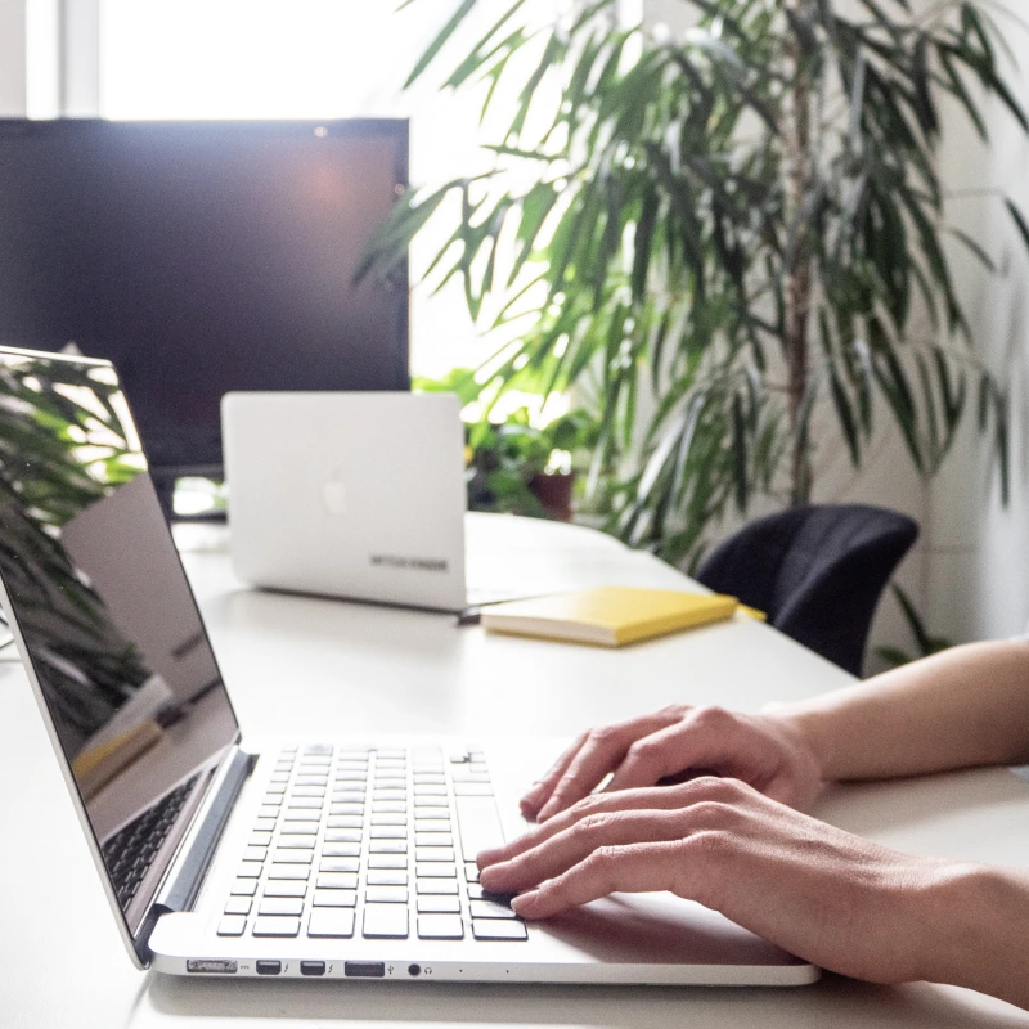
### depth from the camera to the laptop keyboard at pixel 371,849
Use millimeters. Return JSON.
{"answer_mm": 648}

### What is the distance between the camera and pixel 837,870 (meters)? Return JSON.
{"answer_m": 0.583}

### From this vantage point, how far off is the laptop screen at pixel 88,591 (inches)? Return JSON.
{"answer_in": 26.1}

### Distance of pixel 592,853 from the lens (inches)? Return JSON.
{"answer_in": 23.6}

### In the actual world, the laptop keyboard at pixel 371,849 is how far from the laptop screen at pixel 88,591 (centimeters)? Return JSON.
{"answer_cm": 14.2}

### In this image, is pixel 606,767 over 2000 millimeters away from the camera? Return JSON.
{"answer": false}

